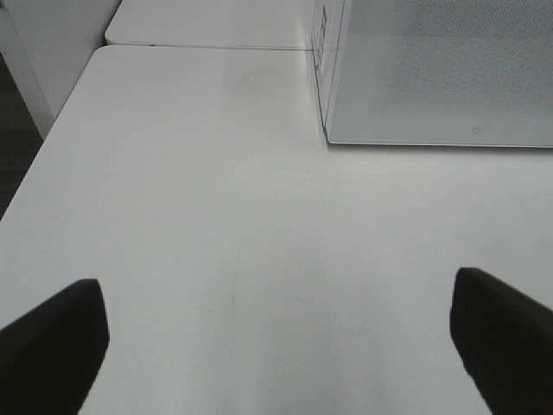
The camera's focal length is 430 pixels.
- To center the microwave oven at (x=441, y=78) on the gripper's axis, what sideways and vertical motion is required? In cm, please.
= right by 18.4, then up by 2.0
- How far forward must the end effector still travel before its fingertips draw even with the microwave oven at (x=441, y=78)? In cm, please.
= 36.9
